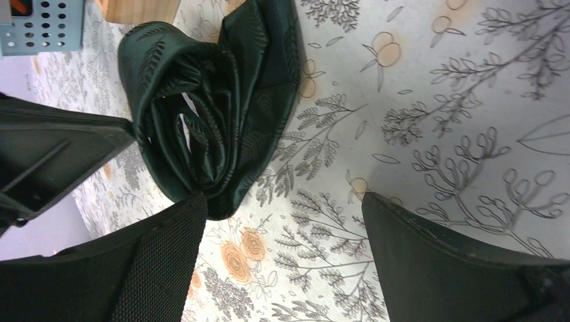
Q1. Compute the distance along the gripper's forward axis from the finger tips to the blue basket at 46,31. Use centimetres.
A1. 25.5

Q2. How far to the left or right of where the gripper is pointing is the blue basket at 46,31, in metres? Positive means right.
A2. -0.284

